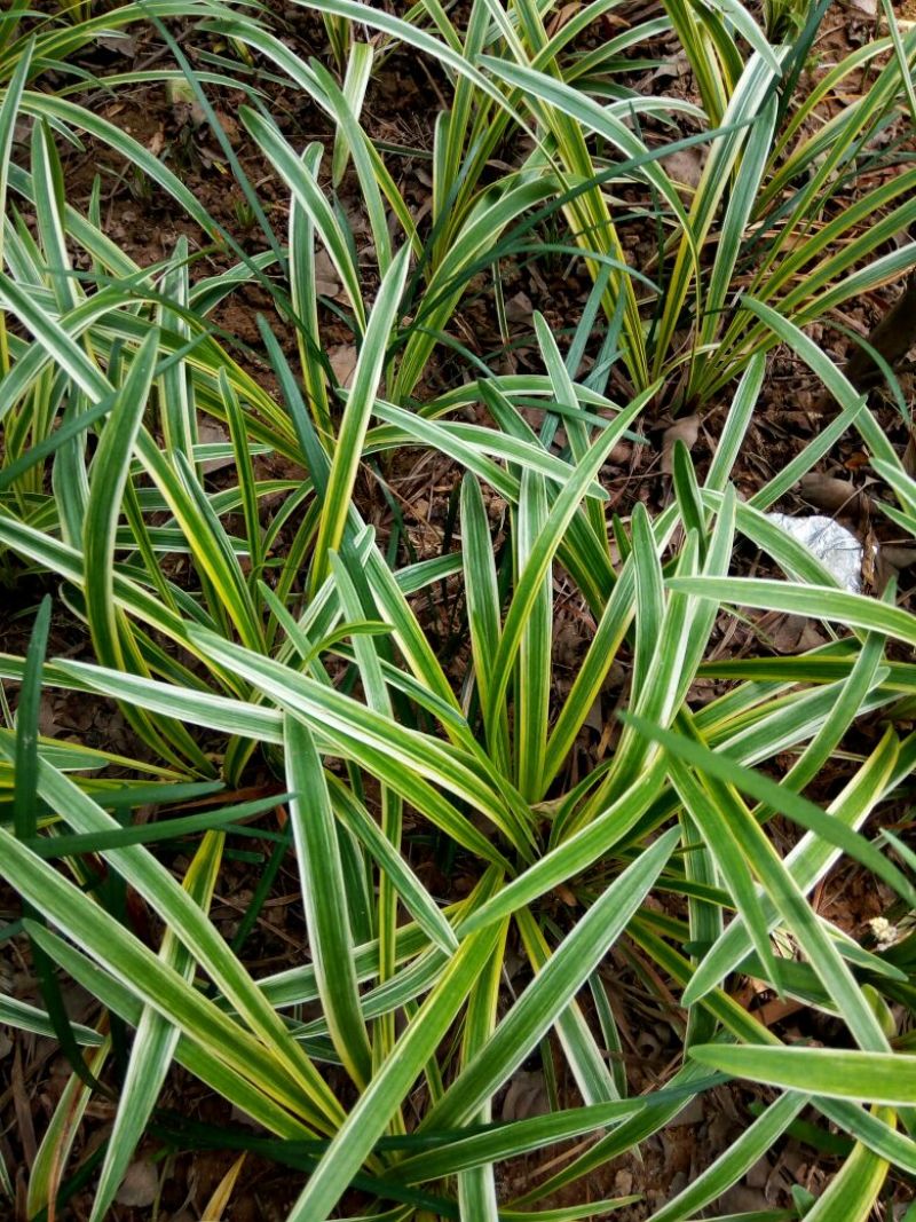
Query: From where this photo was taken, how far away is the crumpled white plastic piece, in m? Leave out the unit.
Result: 0.658
